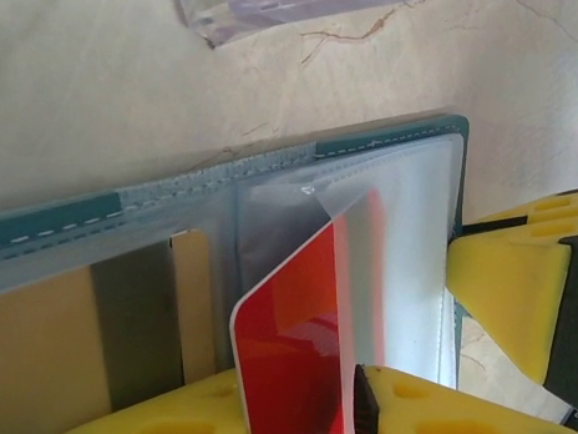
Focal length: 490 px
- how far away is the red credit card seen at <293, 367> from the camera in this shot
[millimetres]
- About 73 mm from the camera.
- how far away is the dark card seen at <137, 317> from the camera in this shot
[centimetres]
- The camera is 7.9 cm from the dark card seen at <137, 317>.
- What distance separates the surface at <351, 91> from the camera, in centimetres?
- About 10.5 cm.
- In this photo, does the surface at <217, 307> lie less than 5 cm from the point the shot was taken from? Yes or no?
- No.
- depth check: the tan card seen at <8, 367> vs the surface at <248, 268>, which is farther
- I'd go with the surface at <248, 268>.
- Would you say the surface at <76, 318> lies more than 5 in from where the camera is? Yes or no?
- No.
